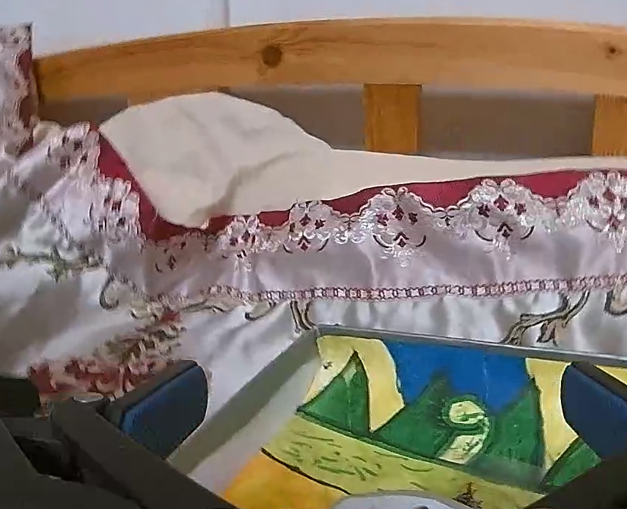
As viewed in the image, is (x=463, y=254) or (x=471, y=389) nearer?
(x=471, y=389)

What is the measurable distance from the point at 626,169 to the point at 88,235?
39.5 centimetres

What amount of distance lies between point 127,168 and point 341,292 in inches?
7.41

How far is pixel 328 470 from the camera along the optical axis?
0.820 feet

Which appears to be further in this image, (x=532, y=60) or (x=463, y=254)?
(x=532, y=60)

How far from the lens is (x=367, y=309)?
0.364 m

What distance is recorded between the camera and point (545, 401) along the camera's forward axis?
238 mm

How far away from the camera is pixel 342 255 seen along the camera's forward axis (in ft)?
1.246

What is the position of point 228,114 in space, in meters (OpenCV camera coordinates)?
(-0.078, -0.124, 0.479)

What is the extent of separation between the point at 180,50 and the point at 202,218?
19.2cm

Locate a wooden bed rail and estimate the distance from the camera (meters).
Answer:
[451,50], 0.408 meters

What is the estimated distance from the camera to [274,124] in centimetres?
46.7

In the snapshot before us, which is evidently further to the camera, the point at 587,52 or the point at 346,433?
the point at 587,52

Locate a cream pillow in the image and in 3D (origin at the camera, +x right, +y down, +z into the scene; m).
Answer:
(224, 153), at (-0.077, -0.086, 0.465)

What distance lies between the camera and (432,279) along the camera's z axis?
1.159ft

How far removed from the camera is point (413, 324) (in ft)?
1.116

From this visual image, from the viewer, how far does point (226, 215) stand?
449 millimetres

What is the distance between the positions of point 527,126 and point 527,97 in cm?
2.3

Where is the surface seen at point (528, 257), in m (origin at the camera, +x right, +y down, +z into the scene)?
(0.134, 0.002, 0.326)
